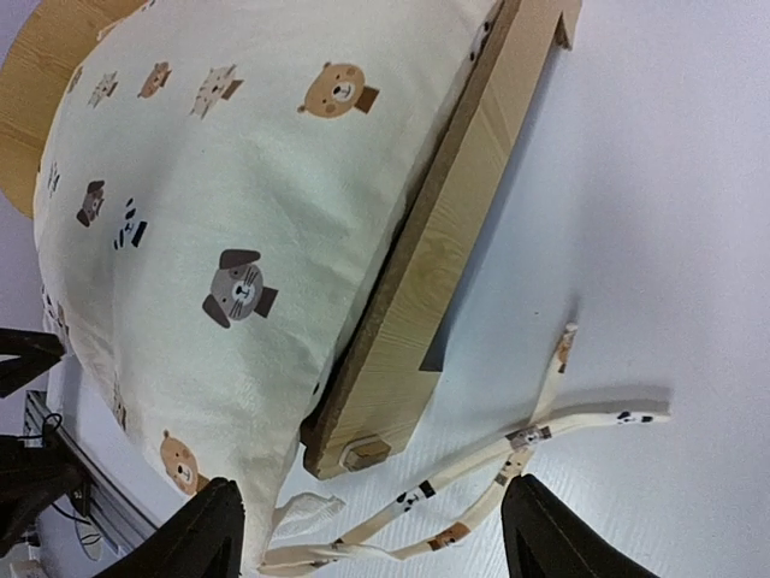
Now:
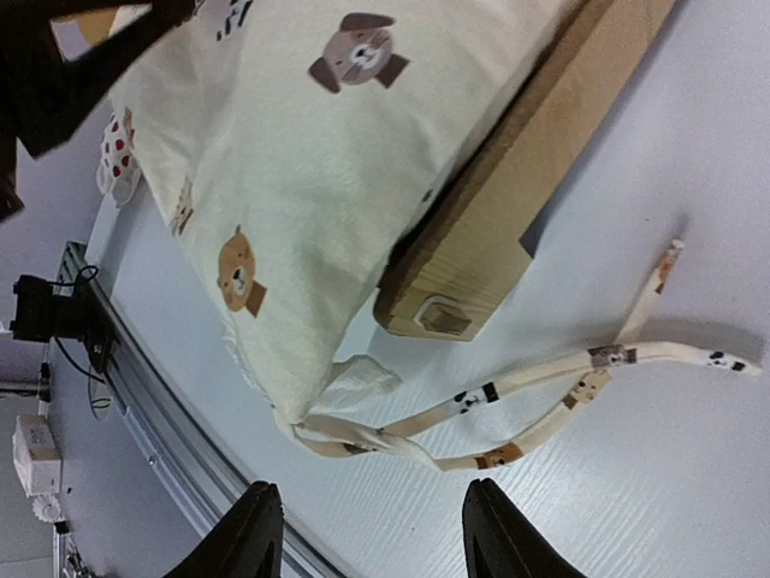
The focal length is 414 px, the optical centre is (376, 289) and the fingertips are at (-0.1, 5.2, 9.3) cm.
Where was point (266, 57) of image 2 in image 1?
[167, 289]
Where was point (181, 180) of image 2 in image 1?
[112, 375]
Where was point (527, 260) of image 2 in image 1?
[435, 376]
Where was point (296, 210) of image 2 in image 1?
[220, 421]
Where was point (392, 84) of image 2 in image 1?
[269, 313]
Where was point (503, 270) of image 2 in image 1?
[412, 395]
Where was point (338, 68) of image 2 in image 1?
[225, 305]
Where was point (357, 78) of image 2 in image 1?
[241, 314]
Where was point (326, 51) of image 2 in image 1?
[213, 288]
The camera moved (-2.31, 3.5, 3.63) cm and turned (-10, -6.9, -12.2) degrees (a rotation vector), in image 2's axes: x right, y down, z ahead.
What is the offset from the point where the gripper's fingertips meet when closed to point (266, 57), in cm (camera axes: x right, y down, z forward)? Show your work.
In image 1: (167, 289)
Lens distortion: too large to triangulate
Depth ≈ 12.6 cm
Right of the camera ≈ -3.9 cm
Down from the camera ≈ -8.1 cm
Offset = (right, down, depth) - fingertips = (-3.9, -8.1, 12.6) - (-0.1, 5.2, 9.3) = (-3.8, -13.3, 3.3) cm
Is that point where the fingertips would close? no
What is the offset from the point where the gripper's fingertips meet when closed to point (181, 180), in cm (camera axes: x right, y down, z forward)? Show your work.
In image 1: (112, 375)
Lens distortion: too large to triangulate
Depth ≈ 18.4 cm
Right of the camera ≈ -9.7 cm
Down from the camera ≈ -5.4 cm
Offset = (right, down, depth) - fingertips = (-9.7, -5.4, 18.4) - (-0.1, 5.2, 9.3) = (-9.6, -10.6, 9.1) cm
Is that point where the fingertips would close? no
